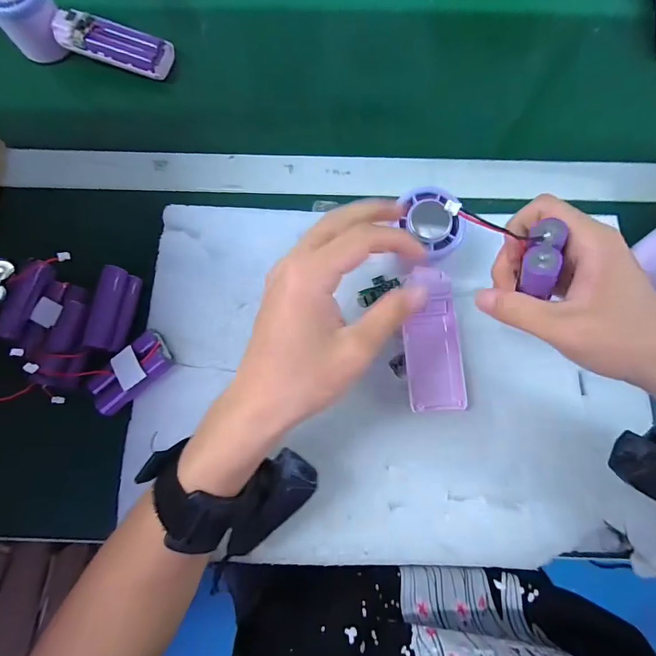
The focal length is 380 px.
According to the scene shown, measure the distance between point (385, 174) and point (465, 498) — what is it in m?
0.291

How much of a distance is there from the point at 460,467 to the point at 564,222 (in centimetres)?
18.6

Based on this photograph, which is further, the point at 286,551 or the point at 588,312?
the point at 286,551

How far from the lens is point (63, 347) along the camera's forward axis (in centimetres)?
30.1

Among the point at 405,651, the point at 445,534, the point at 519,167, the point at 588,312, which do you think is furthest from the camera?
the point at 519,167

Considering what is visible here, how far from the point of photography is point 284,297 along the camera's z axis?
18.9 cm

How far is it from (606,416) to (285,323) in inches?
10.65

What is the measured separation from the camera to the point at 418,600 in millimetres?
298

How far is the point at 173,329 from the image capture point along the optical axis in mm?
321

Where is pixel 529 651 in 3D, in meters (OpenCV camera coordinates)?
(0.130, 0.208, 0.243)

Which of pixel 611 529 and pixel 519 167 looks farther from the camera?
pixel 519 167

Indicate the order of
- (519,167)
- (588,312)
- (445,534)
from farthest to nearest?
(519,167) > (445,534) > (588,312)

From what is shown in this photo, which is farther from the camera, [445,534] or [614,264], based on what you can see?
[445,534]

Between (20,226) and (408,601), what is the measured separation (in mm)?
438

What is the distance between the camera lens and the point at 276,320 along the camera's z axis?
7.55 inches

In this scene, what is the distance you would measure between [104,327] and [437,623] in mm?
342

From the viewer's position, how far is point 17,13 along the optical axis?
36.1 centimetres

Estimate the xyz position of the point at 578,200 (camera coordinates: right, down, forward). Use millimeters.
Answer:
(227, -116, 337)

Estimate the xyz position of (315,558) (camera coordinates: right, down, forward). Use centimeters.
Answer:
(-0.9, 16.7, 27.7)

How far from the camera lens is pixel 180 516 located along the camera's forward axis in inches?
7.77

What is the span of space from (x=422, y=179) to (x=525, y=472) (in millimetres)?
269

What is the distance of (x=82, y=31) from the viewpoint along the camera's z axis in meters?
0.379

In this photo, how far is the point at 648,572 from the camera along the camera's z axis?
0.269m
